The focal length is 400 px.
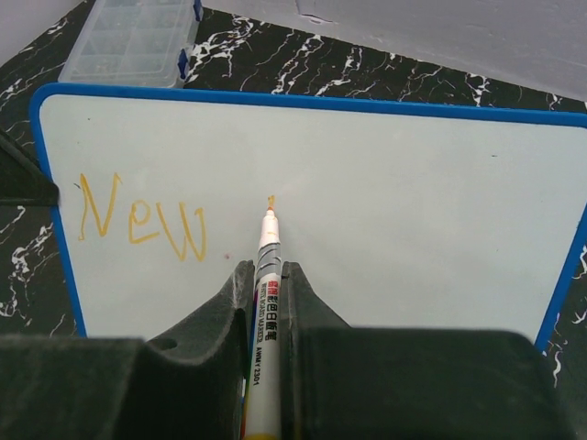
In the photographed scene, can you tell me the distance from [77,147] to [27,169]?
0.032m

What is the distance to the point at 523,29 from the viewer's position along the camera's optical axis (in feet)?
1.403

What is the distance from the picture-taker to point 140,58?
1.522 ft

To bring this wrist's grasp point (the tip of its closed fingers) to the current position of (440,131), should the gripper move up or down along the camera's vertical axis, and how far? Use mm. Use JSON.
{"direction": "up", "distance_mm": 62}

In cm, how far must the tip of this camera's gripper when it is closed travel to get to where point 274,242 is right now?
2.4

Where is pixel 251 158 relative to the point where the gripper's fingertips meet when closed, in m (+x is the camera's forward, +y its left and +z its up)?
(0.060, 0.013, 0.052)

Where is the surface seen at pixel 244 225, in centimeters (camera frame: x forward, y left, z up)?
(22.4, 2.8, -0.3)

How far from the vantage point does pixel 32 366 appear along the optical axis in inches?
1.24

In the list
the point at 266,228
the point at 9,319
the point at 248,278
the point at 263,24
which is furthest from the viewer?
the point at 263,24

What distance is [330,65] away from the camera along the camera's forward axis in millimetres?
499

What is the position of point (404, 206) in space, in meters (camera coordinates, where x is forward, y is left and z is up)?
(0.208, -0.058, 0.007)

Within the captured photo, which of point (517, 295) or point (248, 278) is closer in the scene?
point (248, 278)

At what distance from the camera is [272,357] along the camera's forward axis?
0.095 m

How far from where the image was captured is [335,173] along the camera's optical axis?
8.13 inches

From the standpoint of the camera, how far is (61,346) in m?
0.033

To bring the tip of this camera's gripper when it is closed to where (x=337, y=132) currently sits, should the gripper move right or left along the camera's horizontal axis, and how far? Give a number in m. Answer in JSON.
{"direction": "right", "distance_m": 0.031}

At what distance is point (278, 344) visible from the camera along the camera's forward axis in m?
0.098

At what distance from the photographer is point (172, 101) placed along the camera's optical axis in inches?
7.96

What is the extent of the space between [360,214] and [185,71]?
0.364 metres

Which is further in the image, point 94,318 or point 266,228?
point 94,318

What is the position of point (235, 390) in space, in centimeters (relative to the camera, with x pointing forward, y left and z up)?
(8.3, 1.2, -3.6)

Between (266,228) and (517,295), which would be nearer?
(266,228)

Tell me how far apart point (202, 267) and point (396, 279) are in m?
0.114

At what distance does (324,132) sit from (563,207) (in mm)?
124

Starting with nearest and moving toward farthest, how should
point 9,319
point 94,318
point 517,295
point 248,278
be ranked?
point 248,278 → point 517,295 → point 94,318 → point 9,319

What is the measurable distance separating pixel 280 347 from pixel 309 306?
1.2 centimetres
